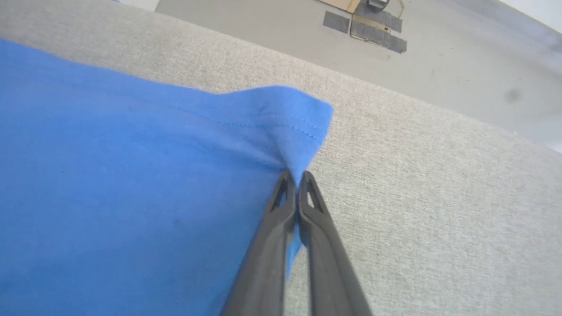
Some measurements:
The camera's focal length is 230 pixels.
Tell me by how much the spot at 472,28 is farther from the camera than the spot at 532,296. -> 0.600 m
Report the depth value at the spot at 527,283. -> 0.189 m
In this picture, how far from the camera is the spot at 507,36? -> 0.813 m
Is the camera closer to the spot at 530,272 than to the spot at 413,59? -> yes
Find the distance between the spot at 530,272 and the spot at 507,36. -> 1.051 m
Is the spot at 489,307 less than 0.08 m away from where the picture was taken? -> no
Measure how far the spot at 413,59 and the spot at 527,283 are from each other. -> 0.713 m
